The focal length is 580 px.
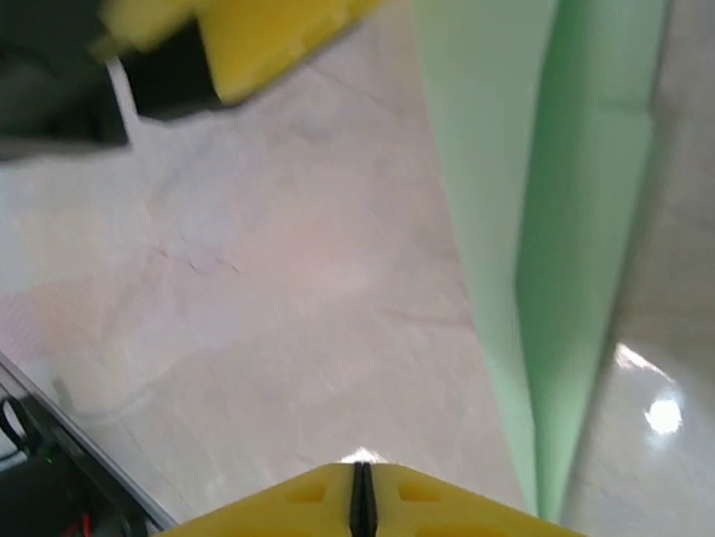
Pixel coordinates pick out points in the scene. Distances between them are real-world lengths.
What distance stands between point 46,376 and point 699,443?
1.378ft

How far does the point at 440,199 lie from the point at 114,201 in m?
0.174

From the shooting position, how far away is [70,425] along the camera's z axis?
399mm

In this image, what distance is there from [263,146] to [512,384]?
0.095 meters

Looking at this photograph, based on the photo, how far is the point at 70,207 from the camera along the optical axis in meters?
0.289

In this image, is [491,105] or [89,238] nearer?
[491,105]

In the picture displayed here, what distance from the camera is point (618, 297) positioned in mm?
105

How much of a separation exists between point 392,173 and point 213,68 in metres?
0.047

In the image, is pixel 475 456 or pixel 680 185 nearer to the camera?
pixel 680 185

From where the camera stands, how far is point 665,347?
0.332ft

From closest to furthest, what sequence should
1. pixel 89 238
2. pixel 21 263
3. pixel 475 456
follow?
pixel 475 456
pixel 89 238
pixel 21 263

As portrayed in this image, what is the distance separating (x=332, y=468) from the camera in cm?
8.5

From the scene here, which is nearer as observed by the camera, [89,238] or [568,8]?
[568,8]

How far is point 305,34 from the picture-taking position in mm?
107

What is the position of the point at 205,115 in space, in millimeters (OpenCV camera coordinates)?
(-48, -49, 184)

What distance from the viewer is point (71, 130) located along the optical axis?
9.2 centimetres

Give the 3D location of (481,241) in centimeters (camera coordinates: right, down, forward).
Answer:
(2.6, -0.6, 12.3)

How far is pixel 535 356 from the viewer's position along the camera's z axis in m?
0.120

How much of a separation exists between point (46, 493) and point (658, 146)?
40.4 centimetres

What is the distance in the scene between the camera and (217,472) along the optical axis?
0.245 meters

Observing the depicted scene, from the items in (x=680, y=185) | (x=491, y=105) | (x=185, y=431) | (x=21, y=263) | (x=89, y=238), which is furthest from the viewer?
(x=21, y=263)

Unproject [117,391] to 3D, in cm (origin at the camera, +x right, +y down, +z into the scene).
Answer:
(-13.0, 6.6, 31.0)

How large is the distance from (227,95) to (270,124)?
0.052 m
